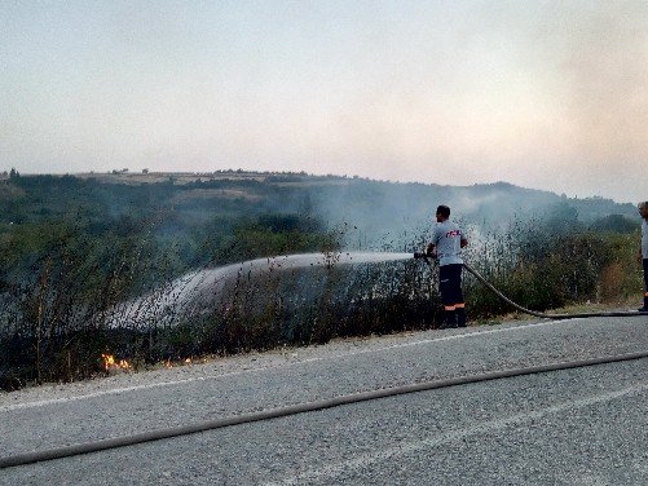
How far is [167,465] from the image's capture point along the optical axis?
4.44 meters

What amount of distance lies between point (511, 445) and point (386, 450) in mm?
817

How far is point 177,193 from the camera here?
5951 cm

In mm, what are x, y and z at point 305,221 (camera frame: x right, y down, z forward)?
(-397, -472, 16275)

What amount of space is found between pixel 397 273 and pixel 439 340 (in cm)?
358

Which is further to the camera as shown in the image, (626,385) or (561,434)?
(626,385)

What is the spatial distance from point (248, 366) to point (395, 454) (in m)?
4.04

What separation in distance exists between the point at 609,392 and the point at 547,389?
50 cm

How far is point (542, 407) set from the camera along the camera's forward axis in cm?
554

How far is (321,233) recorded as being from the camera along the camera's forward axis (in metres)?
13.8

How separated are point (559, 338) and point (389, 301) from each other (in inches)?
157

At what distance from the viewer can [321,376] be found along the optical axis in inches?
271

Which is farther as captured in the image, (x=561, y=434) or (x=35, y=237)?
(x=35, y=237)

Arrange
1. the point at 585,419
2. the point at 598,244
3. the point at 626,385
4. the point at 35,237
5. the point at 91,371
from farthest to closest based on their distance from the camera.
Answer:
1. the point at 598,244
2. the point at 35,237
3. the point at 91,371
4. the point at 626,385
5. the point at 585,419

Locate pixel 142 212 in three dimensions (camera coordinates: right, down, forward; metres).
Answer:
(-2.92, -0.49, 12.00)

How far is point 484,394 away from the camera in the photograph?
5972mm

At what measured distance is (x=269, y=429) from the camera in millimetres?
5147

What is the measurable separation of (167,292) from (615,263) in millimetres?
12012

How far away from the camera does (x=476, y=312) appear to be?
13.4 meters

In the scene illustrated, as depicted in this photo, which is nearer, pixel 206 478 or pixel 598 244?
pixel 206 478

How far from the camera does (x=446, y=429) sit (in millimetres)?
5011

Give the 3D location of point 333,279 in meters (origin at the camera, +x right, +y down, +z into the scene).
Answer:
(0.14, 0.58, 11.44)

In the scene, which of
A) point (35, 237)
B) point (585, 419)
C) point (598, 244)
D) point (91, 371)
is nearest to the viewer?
point (585, 419)
